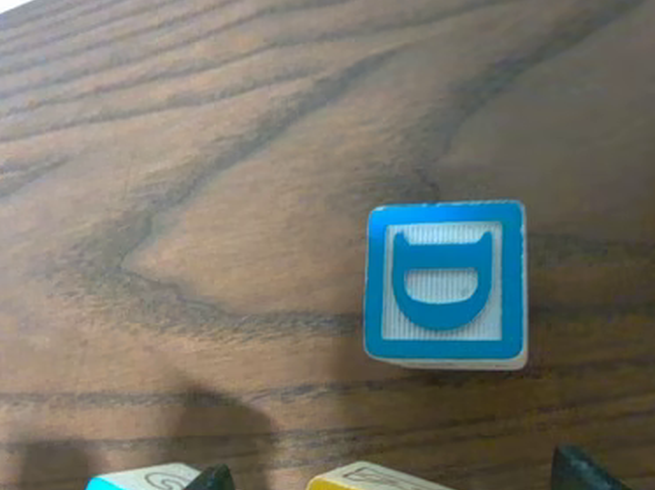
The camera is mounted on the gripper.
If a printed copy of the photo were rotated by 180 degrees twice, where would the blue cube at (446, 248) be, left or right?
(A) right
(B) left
A
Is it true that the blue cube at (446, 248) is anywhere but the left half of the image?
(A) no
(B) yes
B
